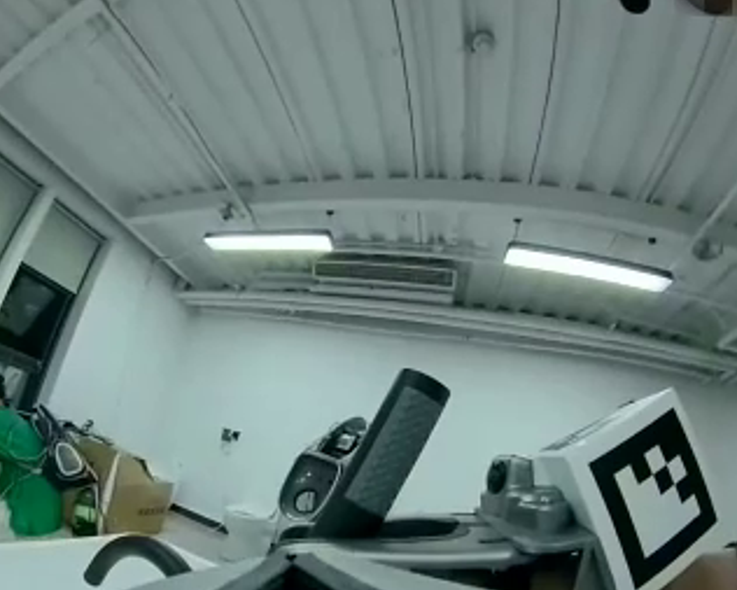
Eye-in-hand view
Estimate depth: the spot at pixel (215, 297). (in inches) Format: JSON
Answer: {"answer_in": 154.7}
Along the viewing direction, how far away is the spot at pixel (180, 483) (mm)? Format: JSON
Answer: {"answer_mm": 3224}
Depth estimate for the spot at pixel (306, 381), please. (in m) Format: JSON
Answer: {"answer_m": 3.691}
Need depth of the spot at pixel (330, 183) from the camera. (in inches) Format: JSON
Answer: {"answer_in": 106.6}
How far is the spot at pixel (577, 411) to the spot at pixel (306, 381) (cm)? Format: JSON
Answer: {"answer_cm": 280.4}
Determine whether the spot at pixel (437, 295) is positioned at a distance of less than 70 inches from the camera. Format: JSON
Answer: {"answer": false}
